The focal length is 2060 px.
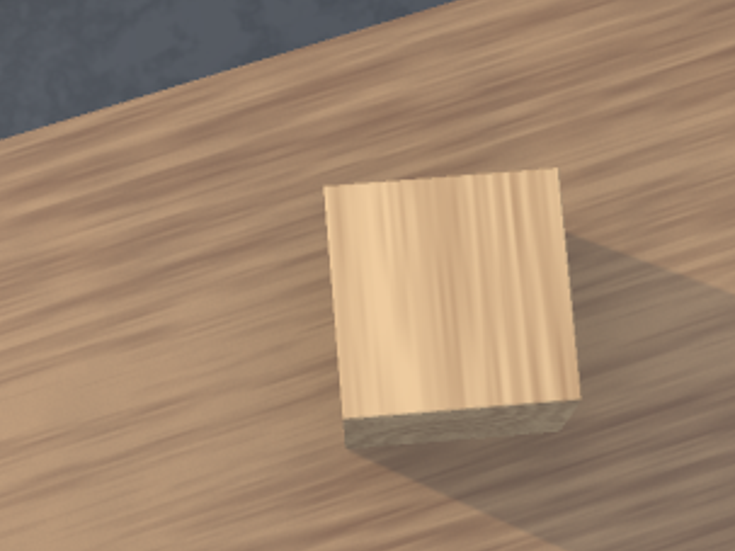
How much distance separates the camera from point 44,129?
57.4 centimetres

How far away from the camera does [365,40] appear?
1.901 ft

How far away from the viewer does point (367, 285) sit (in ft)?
1.658

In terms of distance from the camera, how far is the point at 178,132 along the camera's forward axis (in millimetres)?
574

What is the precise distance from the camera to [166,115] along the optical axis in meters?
0.575

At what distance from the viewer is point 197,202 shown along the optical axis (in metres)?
0.570
